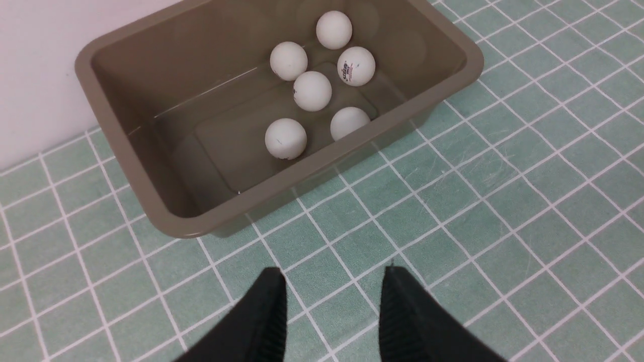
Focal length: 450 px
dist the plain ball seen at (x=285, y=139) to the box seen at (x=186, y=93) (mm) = 135
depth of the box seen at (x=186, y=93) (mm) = 485
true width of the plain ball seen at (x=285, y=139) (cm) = 4.0
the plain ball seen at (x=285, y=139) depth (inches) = 16.8
